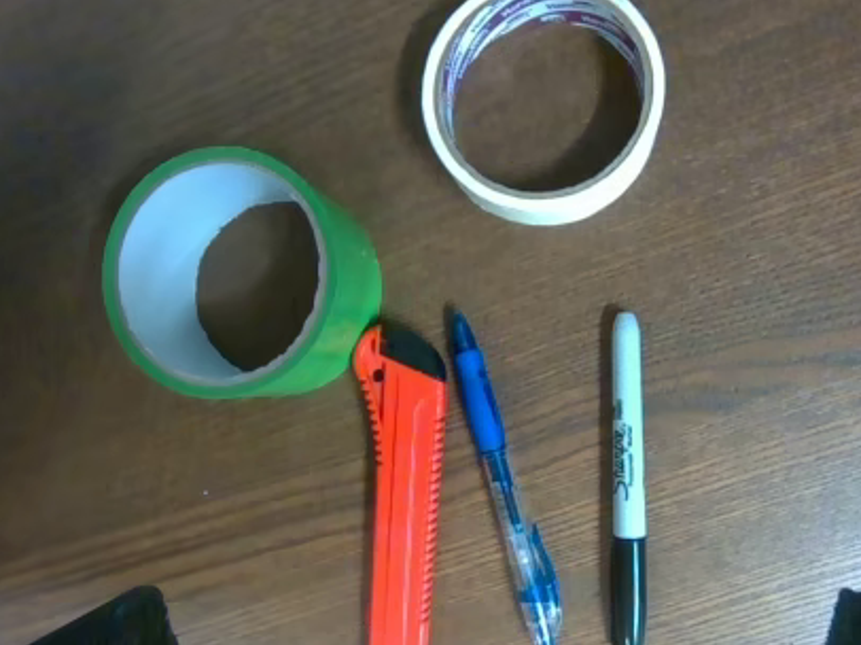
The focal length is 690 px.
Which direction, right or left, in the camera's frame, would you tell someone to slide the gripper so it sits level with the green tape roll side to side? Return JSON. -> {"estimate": "left"}
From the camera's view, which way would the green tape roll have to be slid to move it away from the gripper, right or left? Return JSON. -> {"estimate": "left"}
